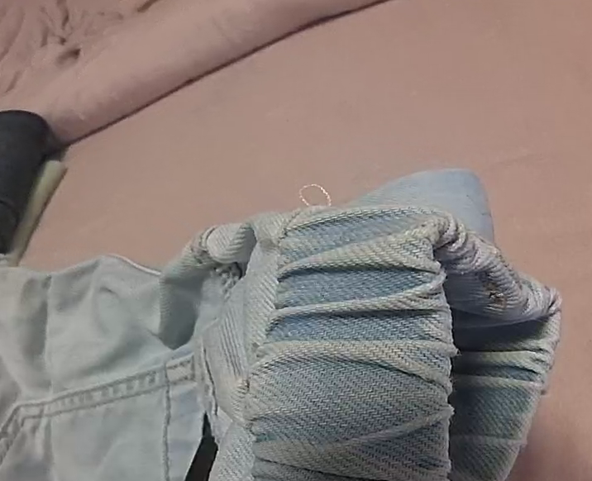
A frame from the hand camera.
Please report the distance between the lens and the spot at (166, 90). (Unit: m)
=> Depth: 0.562 m.
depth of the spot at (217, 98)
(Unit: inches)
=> Roughly 19.5 in.
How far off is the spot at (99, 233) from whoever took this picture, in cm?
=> 43.1 cm, roughly.
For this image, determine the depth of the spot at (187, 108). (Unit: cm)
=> I'd say 51.6 cm.
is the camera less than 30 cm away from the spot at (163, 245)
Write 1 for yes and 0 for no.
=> 0
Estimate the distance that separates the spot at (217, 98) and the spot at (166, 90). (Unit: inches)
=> Just about 4.0 in.
